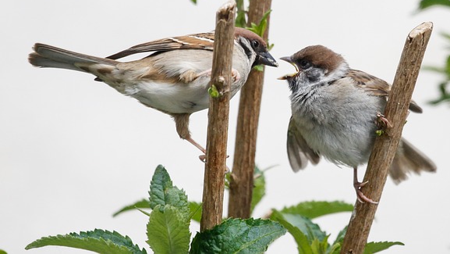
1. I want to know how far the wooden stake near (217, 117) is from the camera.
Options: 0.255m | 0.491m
0.491m
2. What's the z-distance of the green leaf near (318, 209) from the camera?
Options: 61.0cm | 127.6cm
61.0cm
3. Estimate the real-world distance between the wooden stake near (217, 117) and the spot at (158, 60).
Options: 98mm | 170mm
170mm
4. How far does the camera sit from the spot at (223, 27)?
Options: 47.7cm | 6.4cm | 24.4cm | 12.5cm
47.7cm
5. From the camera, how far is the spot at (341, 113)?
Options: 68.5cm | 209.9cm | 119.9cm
68.5cm
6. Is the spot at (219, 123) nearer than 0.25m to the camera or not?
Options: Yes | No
No
